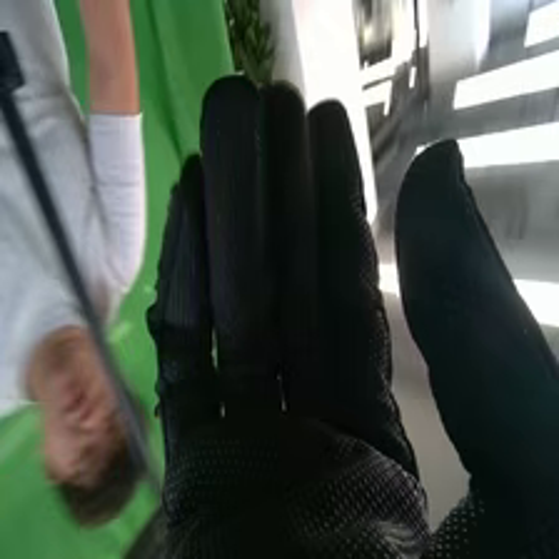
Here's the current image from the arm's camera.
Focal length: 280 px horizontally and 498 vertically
What's the distance from my viewpoint to the spot at (175, 23)?
A: 119.5 cm
B: 78.9 cm
C: 52.2 cm
Answer: A
Of the spot at (73, 190) and the spot at (158, 51), which lies nearer to the camera?
A: the spot at (73, 190)
B: the spot at (158, 51)
Answer: A
What's the distance from my viewpoint to the spot at (545, 175)?
A: 2552.0 cm
B: 538.0 cm
C: 247.0 cm
D: 1171.7 cm
Answer: C
The spot at (33, 432) and the spot at (408, 123): how much farther off is the second one?
A: 194.1 cm
B: 103.2 cm
Answer: A
Does the spot at (116, 343) lie beyond 70 cm of the camera?
A: Yes
B: No
Answer: A
